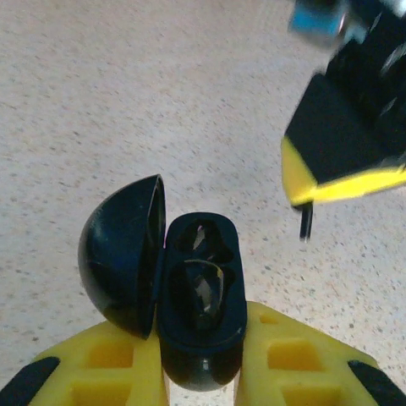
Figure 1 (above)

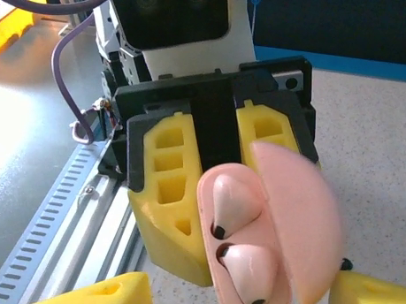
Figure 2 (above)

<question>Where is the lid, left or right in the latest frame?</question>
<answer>right</answer>
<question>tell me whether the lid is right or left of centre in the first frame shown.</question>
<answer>left</answer>
